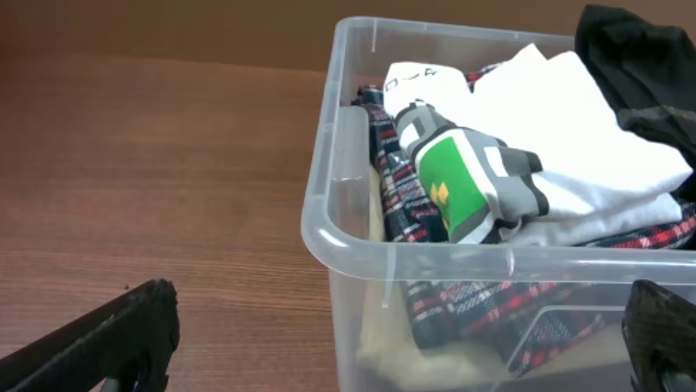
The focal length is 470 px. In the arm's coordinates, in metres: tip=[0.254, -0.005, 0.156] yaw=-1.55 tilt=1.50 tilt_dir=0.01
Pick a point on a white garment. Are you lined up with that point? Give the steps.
White garment: at (591, 153)
Spot straight below the gripper: below the picture
Gap right in the picture ≈ 0.105 m
Gap up in the picture ≈ 0.142 m
Picture right, in the arm's axes = (cos(yaw), sin(yaw)) = (cos(-1.55), sin(-1.55)) = (0.021, -1.000)
Picture up, in the arm's axes = (-sin(yaw), cos(yaw)) = (1.000, 0.021)
Move = gap right × picture right + gap up × picture up = 0.105 × (0.021, -1.000) + 0.142 × (1.000, 0.021) = (0.144, -0.102) m
New position = tip + move = (0.254, -0.005) + (0.144, -0.102) = (0.398, -0.107) m
Distance to move = √(0.144² + (-0.102)²) = 0.176 m
Lined up (within 0.02 m)? 0.176 ≥ 0.02, so no
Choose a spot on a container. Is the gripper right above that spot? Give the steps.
Container: at (321, 217)
Spot straight below the gripper: below the picture
Gap right in the picture ≈ -0.025 m
Gap up in the picture ≈ 0.066 m
Picture right, in the arm's axes = (cos(yaw), sin(yaw)) = (cos(-1.55), sin(-1.55)) = (0.021, -1.000)
Picture up, in the arm's axes = (-sin(yaw), cos(yaw)) = (1.000, 0.021)
Move = gap right × picture right + gap up × picture up = -0.025 × (0.021, -1.000) + 0.066 × (1.000, 0.021) = (0.065, 0.026) m
New position = tip + move = (0.254, -0.005) + (0.065, 0.026) = (0.319, 0.021) m
Distance to move = √(0.065² + 0.026²) = 0.070 m
Lined up (within 0.02 m)? 0.070 ≥ 0.02, so no
